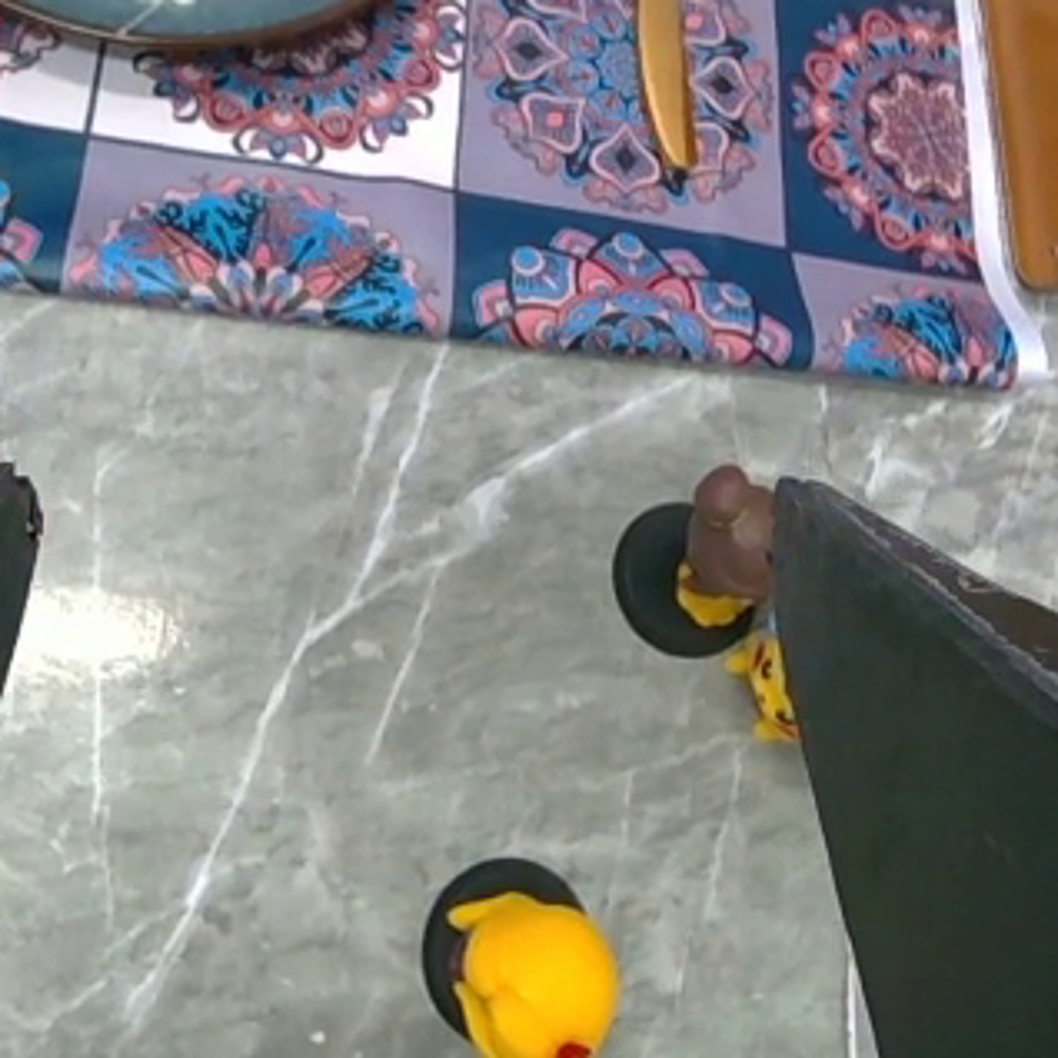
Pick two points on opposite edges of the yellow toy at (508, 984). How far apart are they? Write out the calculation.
Actual size ≈ 4.1 cm
Endpoints: (461, 1032), (581, 912)
Size in pixels = sqrt((581 - 461)^2 + (1032 - 912)^2) = 170 px
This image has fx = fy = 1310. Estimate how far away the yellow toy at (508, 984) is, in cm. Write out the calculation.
Distance from the camera = focal length * actual size / size in pixels = 1310 * 4.1 / 170 = 31.6 cm
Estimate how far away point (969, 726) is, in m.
0.090
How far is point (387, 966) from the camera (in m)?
0.341
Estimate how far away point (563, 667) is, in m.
0.379
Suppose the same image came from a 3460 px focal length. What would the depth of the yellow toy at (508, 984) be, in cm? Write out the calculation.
Distance from the camera = focal length * actual size / size in pixels = 3460 * 4.1 / 170 = 83.4 cm
